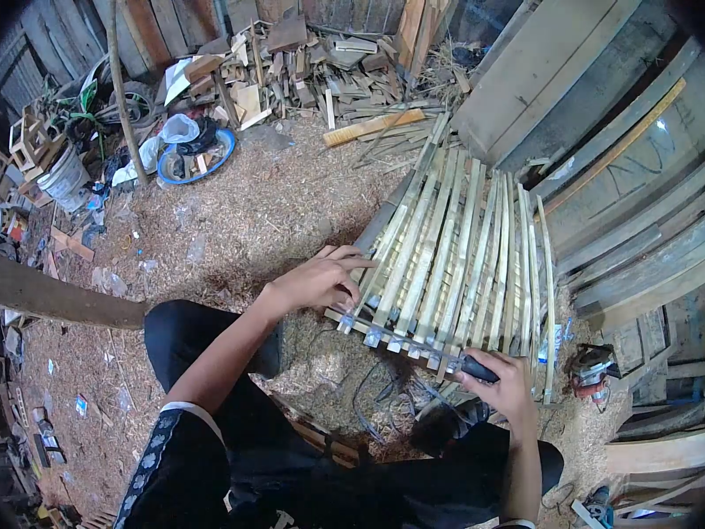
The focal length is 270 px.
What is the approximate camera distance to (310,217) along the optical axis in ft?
3.07

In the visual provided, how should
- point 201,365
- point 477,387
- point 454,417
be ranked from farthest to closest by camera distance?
point 454,417 → point 477,387 → point 201,365

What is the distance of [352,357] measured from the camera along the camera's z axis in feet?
2.56

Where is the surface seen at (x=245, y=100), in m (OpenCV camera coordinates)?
(-0.516, -0.796, 1.068)

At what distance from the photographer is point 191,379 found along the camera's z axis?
0.29m

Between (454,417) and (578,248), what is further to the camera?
(578,248)

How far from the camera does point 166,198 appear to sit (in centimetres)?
99.9

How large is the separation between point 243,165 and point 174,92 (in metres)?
0.56

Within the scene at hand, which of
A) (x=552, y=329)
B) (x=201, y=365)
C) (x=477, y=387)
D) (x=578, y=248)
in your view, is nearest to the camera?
(x=201, y=365)

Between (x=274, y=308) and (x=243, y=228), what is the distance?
2.164ft

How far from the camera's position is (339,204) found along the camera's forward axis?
96.7cm

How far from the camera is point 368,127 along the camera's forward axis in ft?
3.48

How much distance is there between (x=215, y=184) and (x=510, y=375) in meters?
1.18

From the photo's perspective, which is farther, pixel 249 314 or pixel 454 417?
pixel 454 417

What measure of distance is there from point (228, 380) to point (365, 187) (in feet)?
2.71

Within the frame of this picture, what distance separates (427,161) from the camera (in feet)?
2.01

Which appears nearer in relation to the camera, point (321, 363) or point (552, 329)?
point (552, 329)

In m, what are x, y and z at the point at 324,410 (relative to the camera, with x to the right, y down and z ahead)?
(-0.084, 0.438, 0.731)

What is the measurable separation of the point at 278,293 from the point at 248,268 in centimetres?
54.7

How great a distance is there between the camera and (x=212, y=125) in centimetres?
101.4

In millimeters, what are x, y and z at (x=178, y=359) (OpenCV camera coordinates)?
(-251, 135, 317)

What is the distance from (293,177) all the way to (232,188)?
26.4 centimetres

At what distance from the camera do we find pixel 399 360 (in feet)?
2.53
